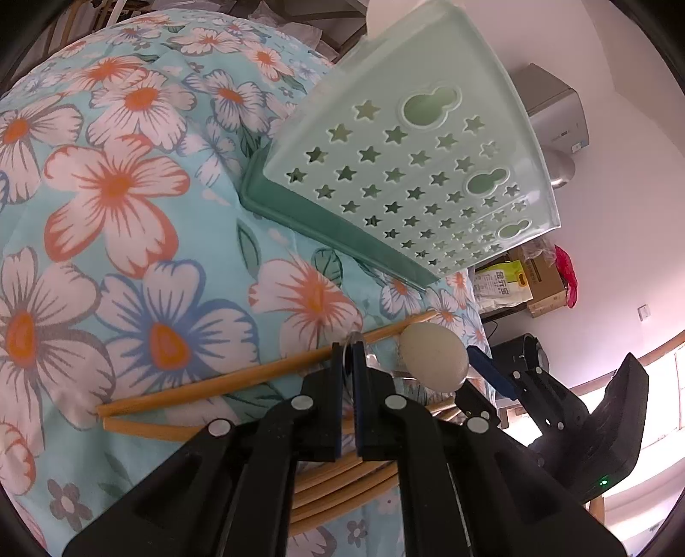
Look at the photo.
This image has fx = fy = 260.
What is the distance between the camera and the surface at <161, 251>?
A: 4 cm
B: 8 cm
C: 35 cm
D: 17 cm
B

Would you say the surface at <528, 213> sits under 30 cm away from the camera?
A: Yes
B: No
A

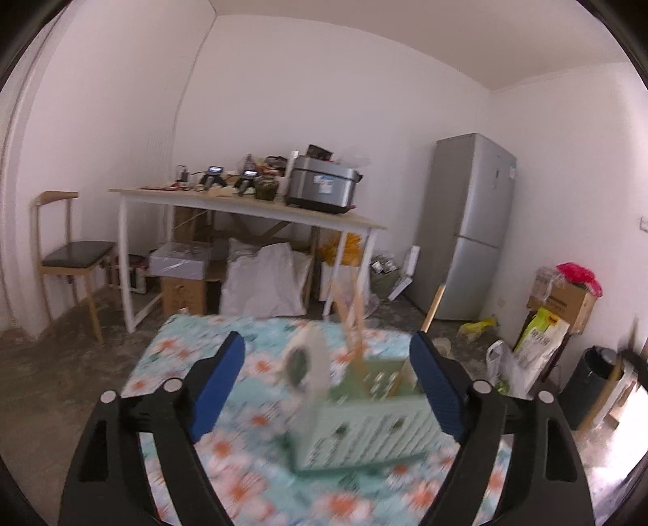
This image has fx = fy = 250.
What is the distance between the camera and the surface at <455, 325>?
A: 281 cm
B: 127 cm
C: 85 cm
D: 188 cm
D

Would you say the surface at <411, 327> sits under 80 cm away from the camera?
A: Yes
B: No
B

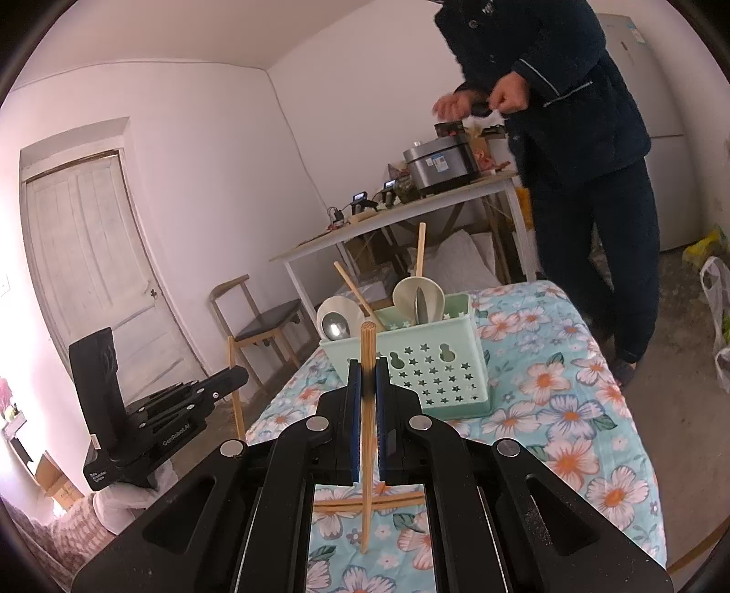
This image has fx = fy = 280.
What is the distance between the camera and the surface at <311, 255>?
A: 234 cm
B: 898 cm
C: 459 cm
A

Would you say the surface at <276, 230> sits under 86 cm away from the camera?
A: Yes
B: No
B

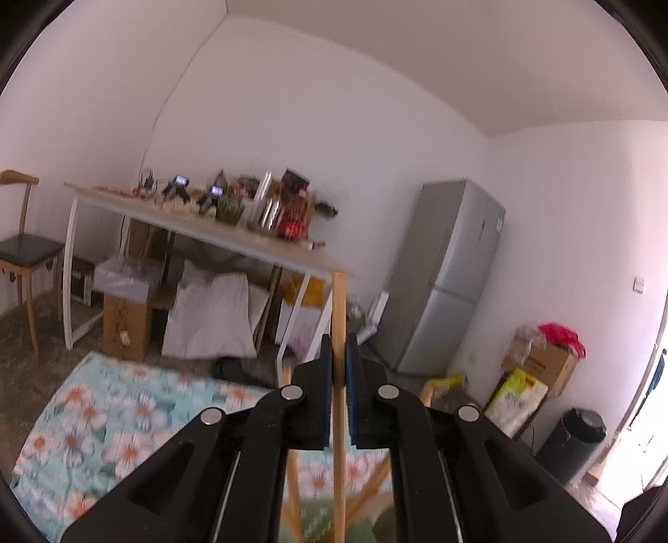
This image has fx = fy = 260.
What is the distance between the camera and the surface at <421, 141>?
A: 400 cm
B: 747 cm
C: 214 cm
C

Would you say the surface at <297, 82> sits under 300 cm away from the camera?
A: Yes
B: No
A

